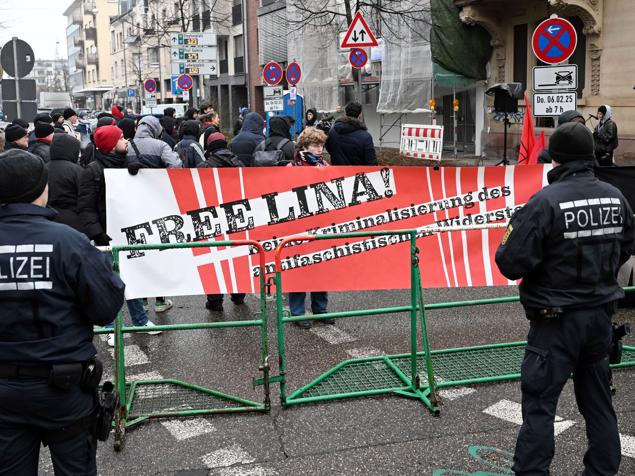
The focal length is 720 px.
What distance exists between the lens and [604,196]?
3.60 meters

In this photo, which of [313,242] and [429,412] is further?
[313,242]

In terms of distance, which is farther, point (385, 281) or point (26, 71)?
point (26, 71)

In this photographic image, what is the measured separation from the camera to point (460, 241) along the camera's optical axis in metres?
6.62

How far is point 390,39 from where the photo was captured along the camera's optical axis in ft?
84.3

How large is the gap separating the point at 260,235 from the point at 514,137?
16.5 m

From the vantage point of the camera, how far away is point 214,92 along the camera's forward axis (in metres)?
53.5

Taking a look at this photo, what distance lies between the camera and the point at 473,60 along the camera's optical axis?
2313 cm

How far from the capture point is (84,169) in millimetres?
6649

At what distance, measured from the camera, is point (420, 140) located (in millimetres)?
21280

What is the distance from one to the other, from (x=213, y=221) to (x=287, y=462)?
286 cm

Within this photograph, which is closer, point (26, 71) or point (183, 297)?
point (183, 297)

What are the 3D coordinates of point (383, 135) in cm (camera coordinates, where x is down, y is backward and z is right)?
(-400, -2807, 255)

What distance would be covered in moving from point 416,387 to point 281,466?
4.56ft

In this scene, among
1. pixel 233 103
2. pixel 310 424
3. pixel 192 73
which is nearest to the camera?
pixel 310 424

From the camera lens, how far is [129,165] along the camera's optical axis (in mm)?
6347

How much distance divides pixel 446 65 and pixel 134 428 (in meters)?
20.2

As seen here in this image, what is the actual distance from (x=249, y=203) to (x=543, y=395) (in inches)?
145

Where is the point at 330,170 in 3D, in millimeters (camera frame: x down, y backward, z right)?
(-626, -6721, 117)

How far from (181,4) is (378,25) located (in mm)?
8830

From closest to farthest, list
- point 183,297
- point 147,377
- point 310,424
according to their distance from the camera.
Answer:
point 310,424 < point 147,377 < point 183,297

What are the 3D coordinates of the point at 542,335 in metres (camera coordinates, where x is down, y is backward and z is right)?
(0.48, -3.55, 1.10)

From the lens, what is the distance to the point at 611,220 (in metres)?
3.59
